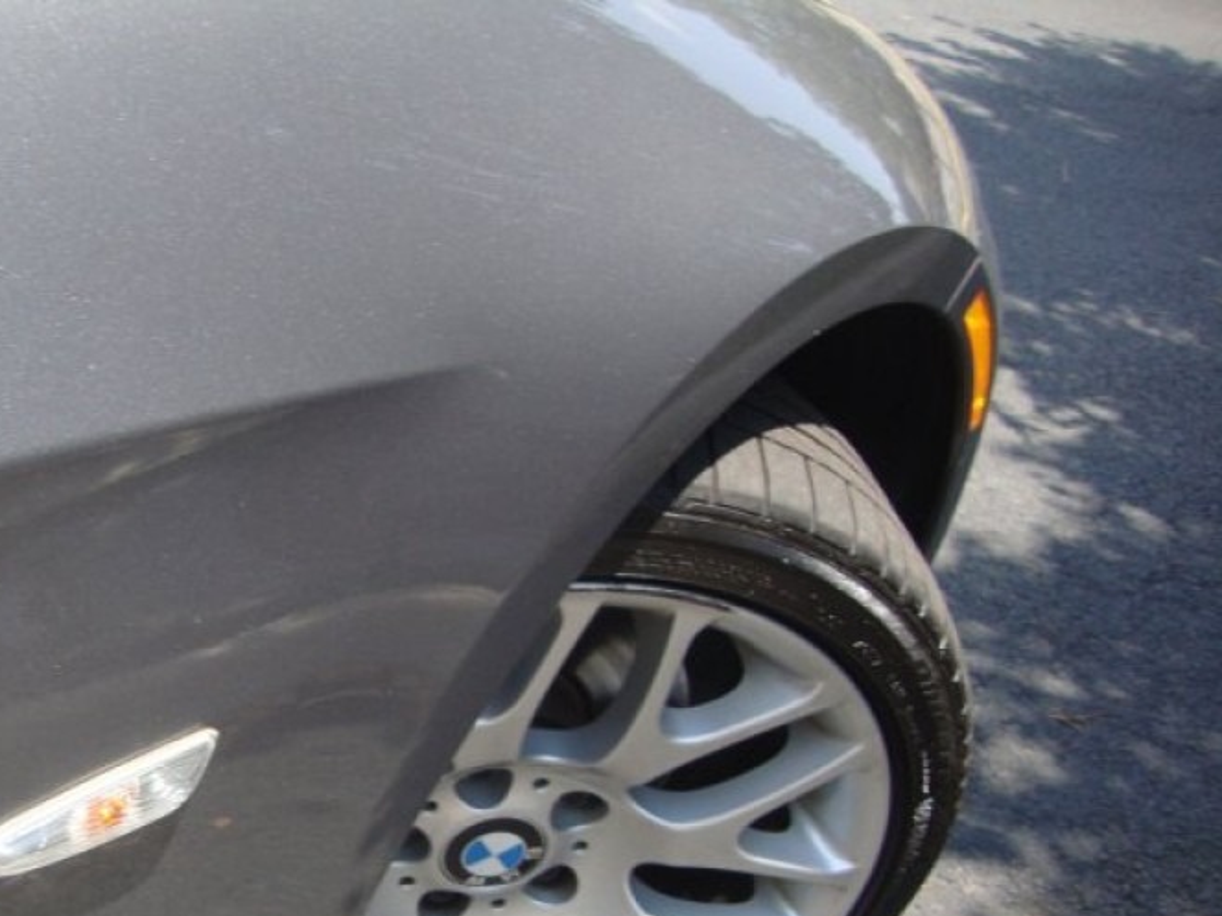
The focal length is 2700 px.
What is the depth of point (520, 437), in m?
1.31
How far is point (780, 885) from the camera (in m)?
1.71
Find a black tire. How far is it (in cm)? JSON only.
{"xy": [824, 594], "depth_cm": 151.4}
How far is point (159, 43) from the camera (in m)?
1.25
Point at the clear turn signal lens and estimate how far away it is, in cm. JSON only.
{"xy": [96, 808], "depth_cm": 124.5}
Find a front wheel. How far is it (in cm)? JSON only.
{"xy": [660, 811], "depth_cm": 165.1}
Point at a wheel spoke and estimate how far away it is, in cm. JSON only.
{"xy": [754, 786], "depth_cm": 165.3}
